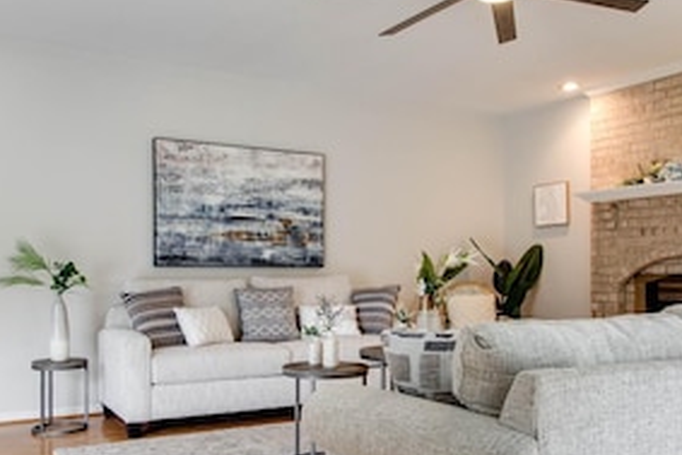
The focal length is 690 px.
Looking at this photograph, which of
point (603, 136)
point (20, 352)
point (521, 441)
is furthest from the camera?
point (603, 136)

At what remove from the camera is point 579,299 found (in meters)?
6.13

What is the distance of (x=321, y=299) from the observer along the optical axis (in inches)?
213

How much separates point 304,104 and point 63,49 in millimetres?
1875

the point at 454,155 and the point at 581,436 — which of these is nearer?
the point at 581,436

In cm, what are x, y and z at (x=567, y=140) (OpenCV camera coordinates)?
(208, -78, 636)

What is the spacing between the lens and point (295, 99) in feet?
19.1

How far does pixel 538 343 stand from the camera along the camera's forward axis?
1.71 m

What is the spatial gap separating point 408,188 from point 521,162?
1248 mm

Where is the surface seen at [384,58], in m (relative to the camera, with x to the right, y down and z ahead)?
(0.33, -1.22, 5.15)

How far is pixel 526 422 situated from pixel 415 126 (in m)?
5.17

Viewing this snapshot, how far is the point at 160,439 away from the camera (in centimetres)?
411

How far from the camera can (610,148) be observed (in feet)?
19.3

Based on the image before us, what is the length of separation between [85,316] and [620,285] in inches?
166

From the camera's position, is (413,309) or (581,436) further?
(413,309)

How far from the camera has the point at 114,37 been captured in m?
4.74

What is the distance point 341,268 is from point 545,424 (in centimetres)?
451

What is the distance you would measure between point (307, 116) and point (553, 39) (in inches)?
82.3

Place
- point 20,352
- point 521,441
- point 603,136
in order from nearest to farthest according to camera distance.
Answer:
point 521,441
point 20,352
point 603,136

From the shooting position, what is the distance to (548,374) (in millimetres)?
1528

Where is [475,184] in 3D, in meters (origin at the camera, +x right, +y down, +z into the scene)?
(1.33, -0.41, 6.82)

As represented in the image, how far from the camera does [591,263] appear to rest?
601cm

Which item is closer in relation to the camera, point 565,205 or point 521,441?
point 521,441
